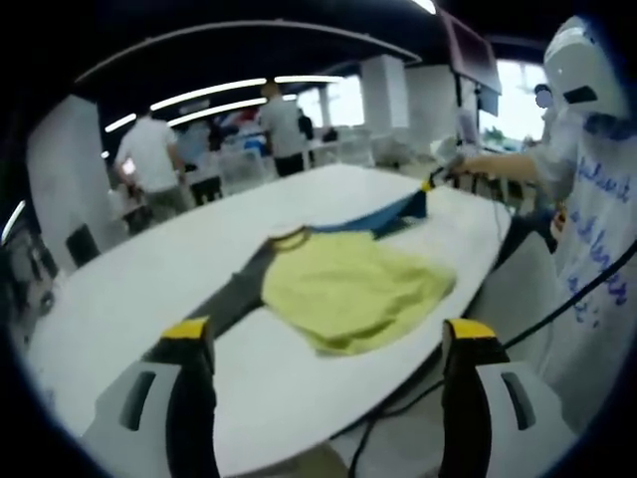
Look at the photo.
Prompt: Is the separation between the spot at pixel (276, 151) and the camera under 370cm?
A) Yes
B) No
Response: A

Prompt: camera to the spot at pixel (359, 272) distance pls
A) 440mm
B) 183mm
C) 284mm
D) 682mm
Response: A

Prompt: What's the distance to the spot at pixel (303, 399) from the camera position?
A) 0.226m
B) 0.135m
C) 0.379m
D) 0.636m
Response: A

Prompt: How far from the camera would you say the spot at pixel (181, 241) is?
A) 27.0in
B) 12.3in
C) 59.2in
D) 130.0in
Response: A

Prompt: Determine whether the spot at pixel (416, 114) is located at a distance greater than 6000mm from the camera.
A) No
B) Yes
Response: A

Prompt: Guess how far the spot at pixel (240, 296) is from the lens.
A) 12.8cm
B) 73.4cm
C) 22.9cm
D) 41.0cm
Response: D

